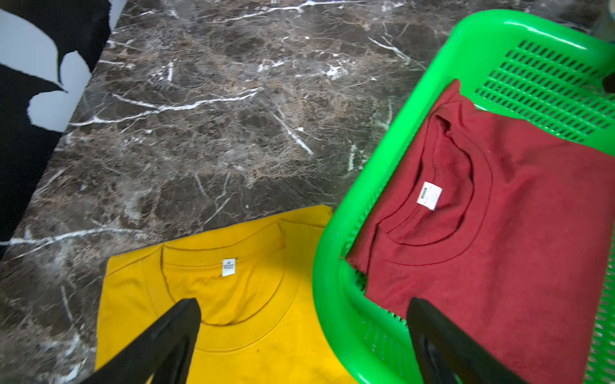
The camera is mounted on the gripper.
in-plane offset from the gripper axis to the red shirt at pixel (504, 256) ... Right: 0.200 meters; down: 0.066 meters.
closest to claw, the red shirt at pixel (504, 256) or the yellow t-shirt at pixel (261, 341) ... The yellow t-shirt.
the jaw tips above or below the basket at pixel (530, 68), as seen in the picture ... Below.
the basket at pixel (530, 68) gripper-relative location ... Right: 0.256 meters; up: 0.090 meters; forward: 0.208 meters.
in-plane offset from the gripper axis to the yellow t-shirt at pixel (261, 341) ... Left: 0.041 meters; down: 0.135 meters.
